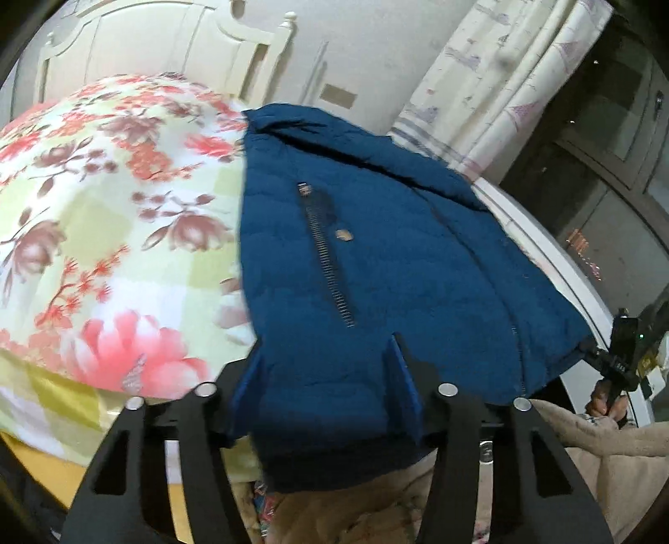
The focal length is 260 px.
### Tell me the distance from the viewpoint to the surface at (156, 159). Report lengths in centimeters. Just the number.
19.5

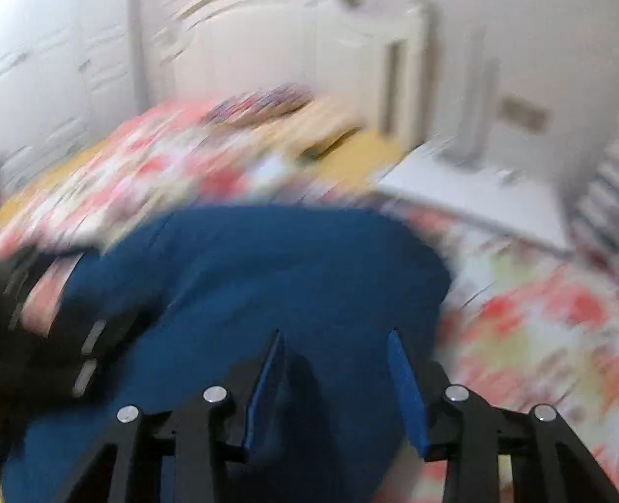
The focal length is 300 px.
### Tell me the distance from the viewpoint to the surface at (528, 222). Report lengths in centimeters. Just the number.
62.3

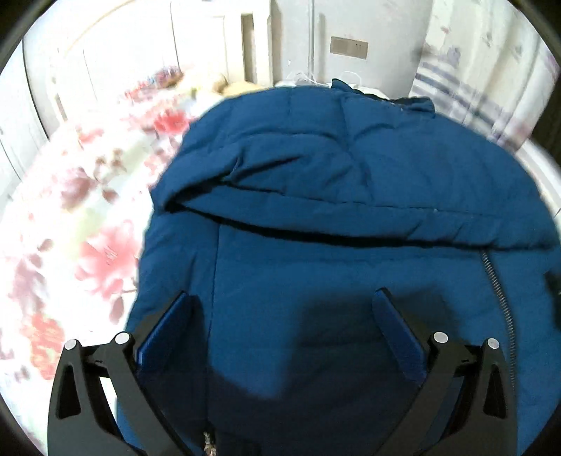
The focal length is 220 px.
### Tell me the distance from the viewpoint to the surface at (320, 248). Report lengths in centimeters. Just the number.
12.4

